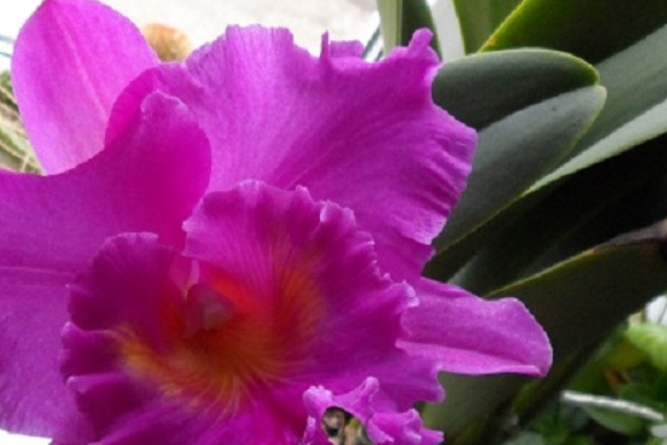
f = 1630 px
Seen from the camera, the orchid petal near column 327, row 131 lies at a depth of 0.35 m.
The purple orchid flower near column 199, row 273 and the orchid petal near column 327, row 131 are 0.04 m apart.
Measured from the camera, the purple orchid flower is 0.35 m away.
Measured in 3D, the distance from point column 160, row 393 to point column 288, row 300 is 0.03 m.
